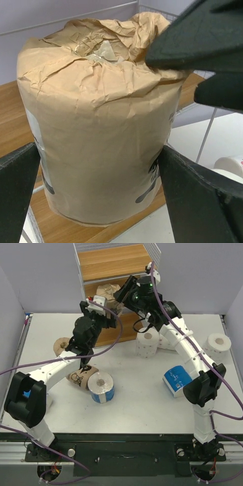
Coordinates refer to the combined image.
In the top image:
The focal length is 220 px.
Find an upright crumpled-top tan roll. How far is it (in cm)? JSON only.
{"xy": [94, 101], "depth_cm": 9.6}
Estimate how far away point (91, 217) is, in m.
0.143
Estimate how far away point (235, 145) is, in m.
0.546
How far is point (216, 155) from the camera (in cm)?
52.5
